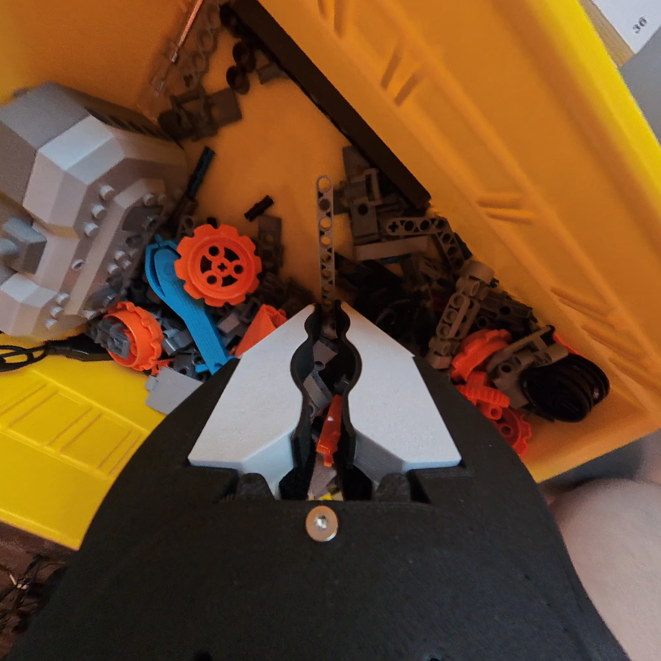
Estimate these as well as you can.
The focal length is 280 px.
The camera depth at point (275, 291) is 15.3 centimeters.
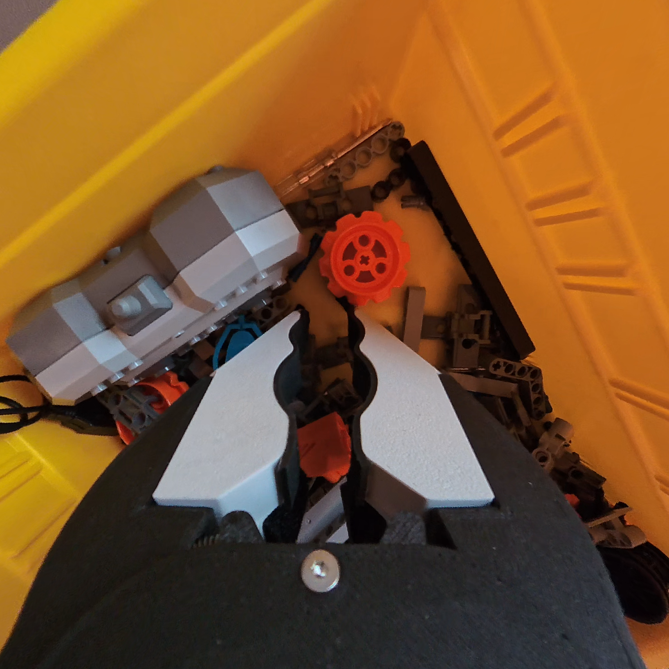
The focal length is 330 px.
The camera depth at point (595, 254) is 9.2 centimeters.
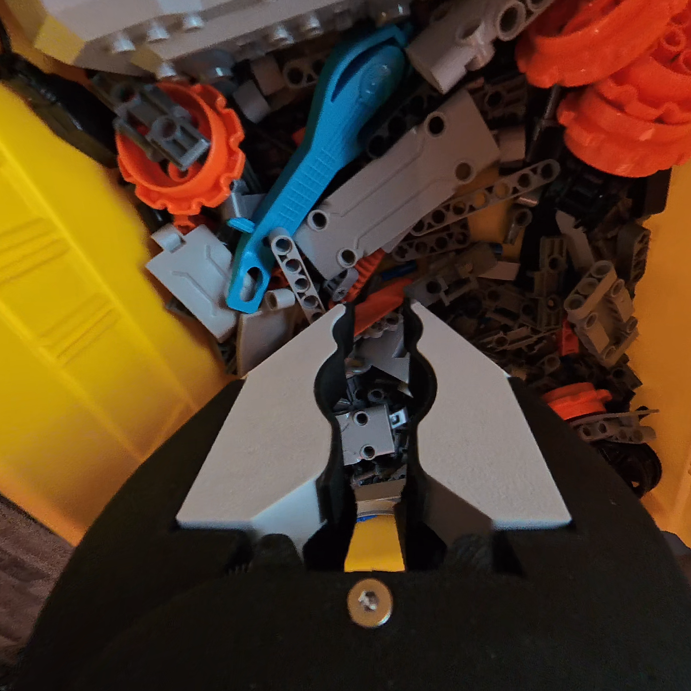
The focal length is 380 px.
The camera depth at point (104, 18) is 7.5 centimeters.
